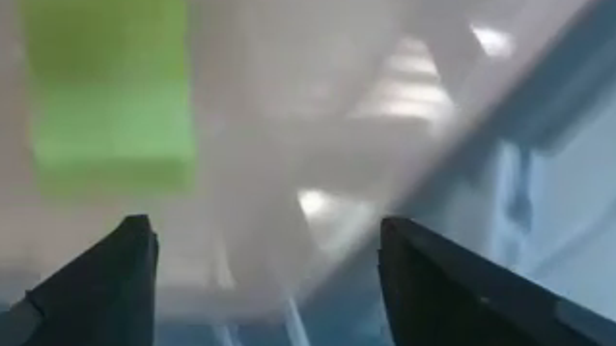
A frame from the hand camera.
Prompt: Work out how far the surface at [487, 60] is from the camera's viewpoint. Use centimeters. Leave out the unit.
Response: 18.0

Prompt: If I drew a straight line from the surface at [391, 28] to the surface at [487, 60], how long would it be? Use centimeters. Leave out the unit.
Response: 3.6

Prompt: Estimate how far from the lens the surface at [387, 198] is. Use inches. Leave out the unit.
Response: 8.4

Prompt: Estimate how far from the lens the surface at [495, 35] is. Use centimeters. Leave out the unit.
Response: 17.3

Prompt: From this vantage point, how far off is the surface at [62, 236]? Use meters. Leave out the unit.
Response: 0.181

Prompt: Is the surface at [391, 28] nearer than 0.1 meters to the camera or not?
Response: No.

